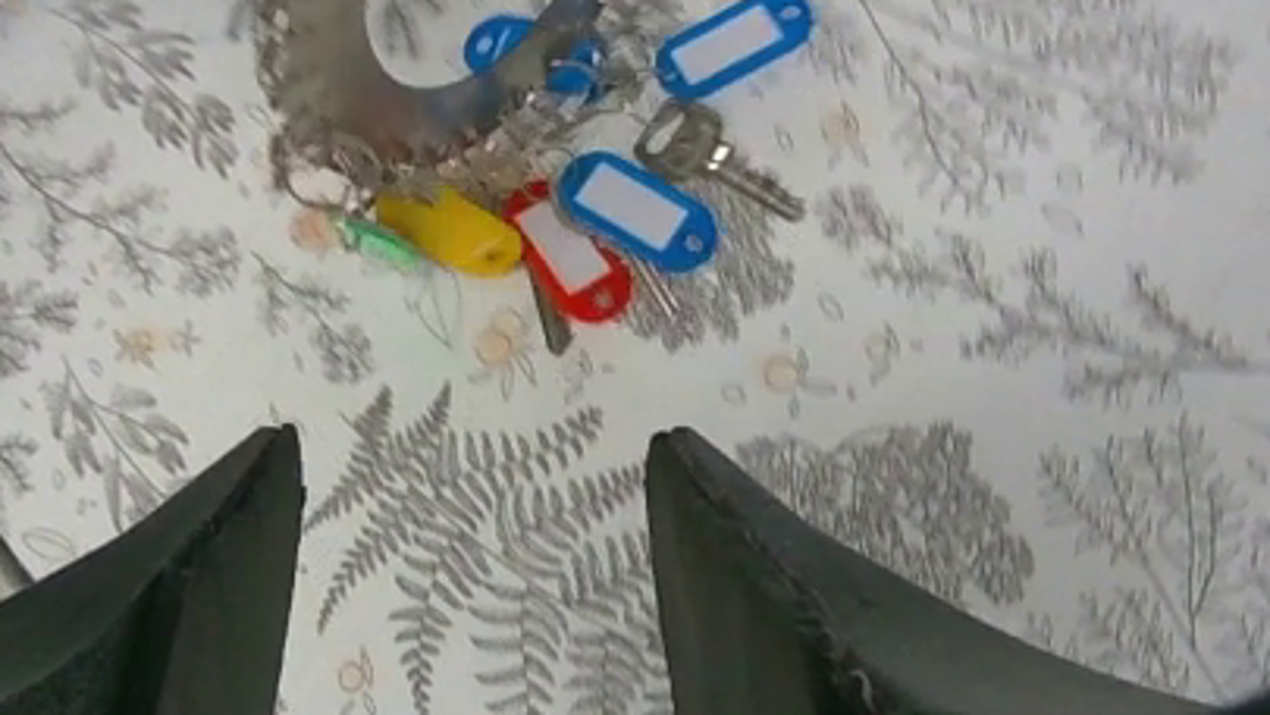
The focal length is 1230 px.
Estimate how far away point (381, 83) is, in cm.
27.2
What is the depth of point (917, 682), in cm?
7.5
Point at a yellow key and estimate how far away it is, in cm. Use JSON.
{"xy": [453, 230], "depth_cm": 34.3}
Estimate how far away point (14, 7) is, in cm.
45.5
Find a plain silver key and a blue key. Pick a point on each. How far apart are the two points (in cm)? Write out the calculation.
Plain silver key: at (682, 142), depth ≈ 35.5 cm
Blue key: at (766, 26), depth ≈ 35.0 cm
Gap in the image plane ≈ 4.0 cm
Depth gap = 35.5 − 35.0 = 0.5 cm
Straight-line distance = √(gap in the image plane² + depth gap²) = √(4.0² + 0.5²) = 4.0 cm
